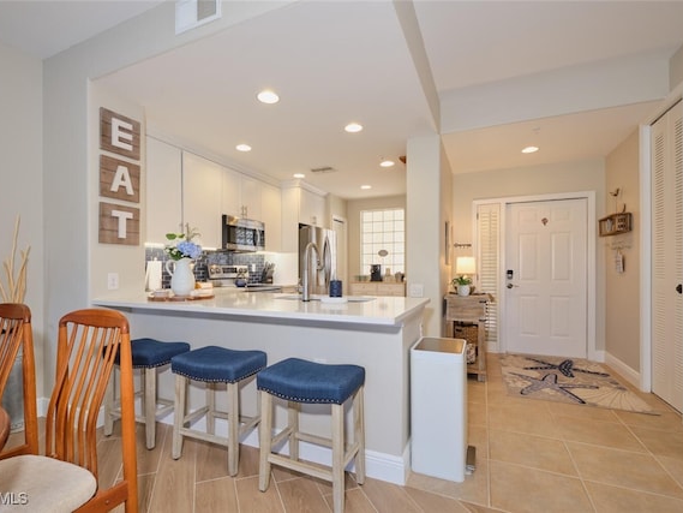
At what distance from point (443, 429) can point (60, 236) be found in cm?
282

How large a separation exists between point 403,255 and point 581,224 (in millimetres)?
2703

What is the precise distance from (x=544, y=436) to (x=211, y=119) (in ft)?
11.2

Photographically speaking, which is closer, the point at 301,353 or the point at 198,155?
the point at 301,353

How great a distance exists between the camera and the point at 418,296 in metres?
3.39

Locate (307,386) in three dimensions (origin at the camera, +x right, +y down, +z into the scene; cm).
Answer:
(-15, 58, 160)

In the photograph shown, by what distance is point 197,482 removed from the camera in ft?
6.01

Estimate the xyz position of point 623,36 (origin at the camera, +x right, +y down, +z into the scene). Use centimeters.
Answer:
(200, -156, 261)

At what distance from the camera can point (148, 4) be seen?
2111 millimetres

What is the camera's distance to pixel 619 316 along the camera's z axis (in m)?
3.90

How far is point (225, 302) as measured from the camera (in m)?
2.26

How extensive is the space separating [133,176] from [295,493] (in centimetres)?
239

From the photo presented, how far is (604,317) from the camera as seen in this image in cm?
436

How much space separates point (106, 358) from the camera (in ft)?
3.82

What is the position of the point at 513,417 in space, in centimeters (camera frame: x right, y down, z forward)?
(129, 121, 274)

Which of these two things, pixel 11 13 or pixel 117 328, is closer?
pixel 117 328

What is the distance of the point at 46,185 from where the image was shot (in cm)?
257

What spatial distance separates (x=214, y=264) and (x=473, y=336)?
302 cm

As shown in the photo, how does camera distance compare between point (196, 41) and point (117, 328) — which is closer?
point (117, 328)

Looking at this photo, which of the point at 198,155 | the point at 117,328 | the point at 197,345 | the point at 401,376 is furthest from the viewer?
the point at 198,155

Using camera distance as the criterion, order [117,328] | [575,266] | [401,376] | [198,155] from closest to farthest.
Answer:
[117,328] < [401,376] < [198,155] < [575,266]

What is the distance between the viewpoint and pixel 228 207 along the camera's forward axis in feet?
13.3

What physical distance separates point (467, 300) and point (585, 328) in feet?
6.46
